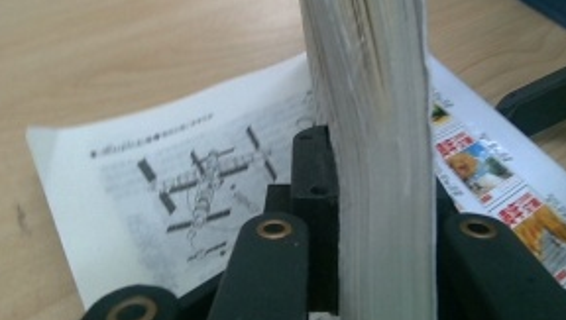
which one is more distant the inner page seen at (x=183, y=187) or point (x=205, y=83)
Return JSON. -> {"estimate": "point (x=205, y=83)"}
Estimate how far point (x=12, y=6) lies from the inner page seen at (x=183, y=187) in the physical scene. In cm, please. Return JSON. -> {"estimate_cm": 17.3}
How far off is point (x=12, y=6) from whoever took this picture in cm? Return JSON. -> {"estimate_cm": 25.0}
